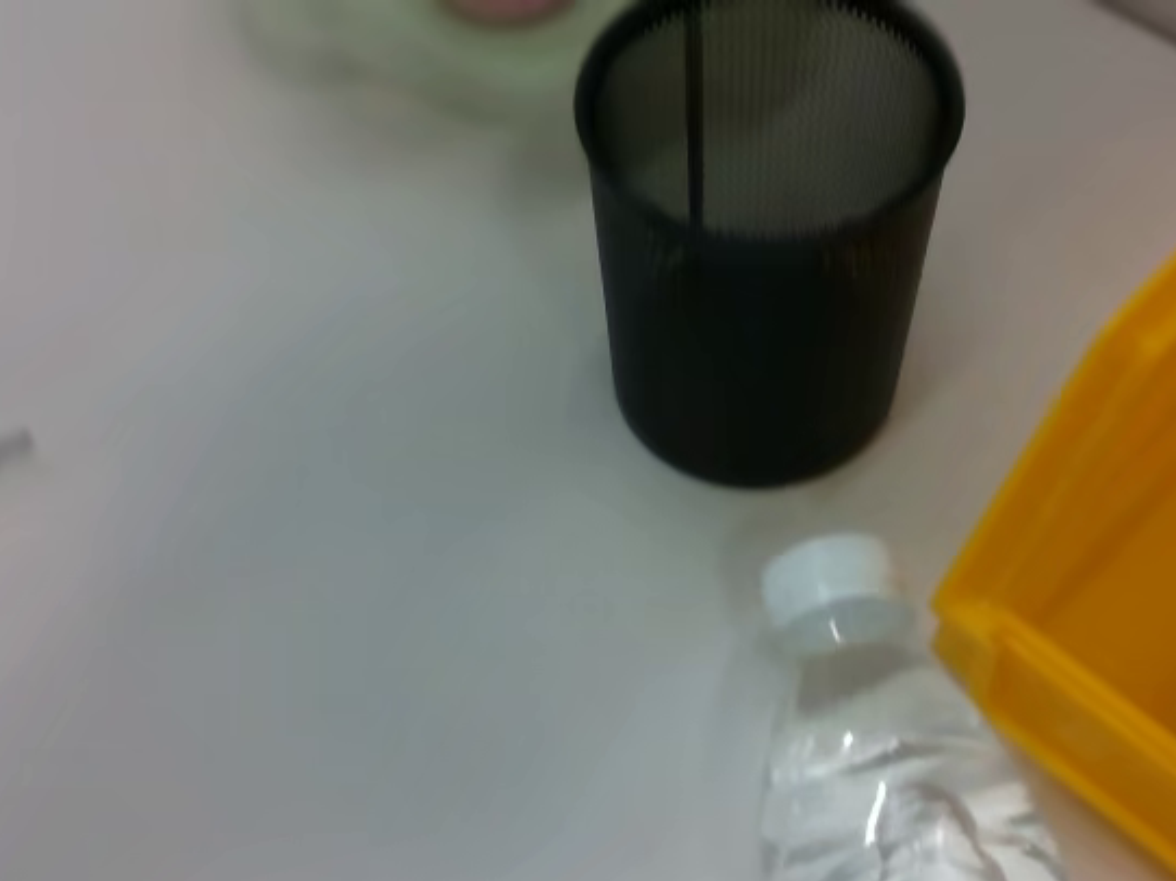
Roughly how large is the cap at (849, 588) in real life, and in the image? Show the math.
True size ≈ 3.1 cm
Edge pixels: (766, 609), (897, 576)
Apparent size = sqrt((897 - 766)^2 + (609 - 576)^2) = 135 px
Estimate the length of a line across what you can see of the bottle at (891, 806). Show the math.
True size ≈ 5.5 cm
Edge pixels: (762, 838), (1017, 775)
Apparent size = sqrt((1017 - 762)^2 + (838 - 775)^2) = 263 px
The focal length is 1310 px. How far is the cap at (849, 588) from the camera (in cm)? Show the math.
Distance = focal length * true size / apparent size = 1310 * 3.1 / 135 = 30.1 cm
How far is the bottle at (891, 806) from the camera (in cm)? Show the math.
Distance = focal length * true size / apparent size = 1310 * 5.5 / 263 = 27.4 cm
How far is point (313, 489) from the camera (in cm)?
36.1
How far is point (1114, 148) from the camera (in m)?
0.415
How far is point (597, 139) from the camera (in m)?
0.287
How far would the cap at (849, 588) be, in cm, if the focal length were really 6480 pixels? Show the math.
Distance = focal length * true size / apparent size = 6480 * 3.1 / 135 = 148.8 cm
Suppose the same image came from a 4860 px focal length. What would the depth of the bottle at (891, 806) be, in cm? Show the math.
Distance = focal length * true size / apparent size = 4860 * 5.5 / 263 = 101.6 cm
